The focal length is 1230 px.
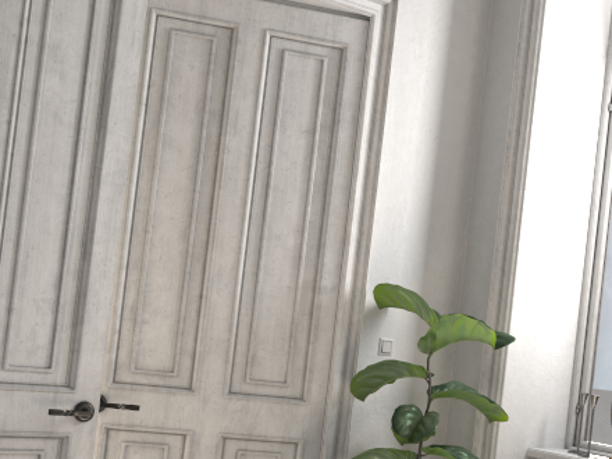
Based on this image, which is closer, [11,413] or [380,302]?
[11,413]

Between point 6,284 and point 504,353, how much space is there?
2238 mm

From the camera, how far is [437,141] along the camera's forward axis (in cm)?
585

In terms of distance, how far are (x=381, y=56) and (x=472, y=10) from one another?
63 cm

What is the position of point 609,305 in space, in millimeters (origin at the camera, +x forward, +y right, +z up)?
(5813, 1460, -362)

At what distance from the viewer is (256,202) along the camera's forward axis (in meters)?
5.51

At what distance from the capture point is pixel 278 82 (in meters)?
5.56

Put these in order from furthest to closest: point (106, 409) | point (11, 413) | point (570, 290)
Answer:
point (570, 290)
point (106, 409)
point (11, 413)

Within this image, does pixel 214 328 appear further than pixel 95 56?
Yes

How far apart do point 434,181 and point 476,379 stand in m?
0.96

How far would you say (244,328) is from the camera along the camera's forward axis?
5.47 meters

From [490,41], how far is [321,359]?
1788mm

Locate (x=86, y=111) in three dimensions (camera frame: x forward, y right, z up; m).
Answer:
(4.90, -0.83, 0.44)

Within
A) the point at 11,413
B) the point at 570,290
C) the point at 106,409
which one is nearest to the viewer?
the point at 11,413

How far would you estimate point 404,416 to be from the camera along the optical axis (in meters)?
5.12

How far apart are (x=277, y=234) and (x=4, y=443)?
149cm

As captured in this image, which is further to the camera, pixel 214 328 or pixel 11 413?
pixel 214 328

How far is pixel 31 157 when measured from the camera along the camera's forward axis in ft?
15.6

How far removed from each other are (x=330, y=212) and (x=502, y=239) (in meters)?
0.84

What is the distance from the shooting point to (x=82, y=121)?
4877 millimetres

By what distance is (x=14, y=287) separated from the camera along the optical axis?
15.5 feet

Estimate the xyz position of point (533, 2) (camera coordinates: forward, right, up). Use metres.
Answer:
(5.80, 1.07, 1.07)

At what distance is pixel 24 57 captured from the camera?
476cm
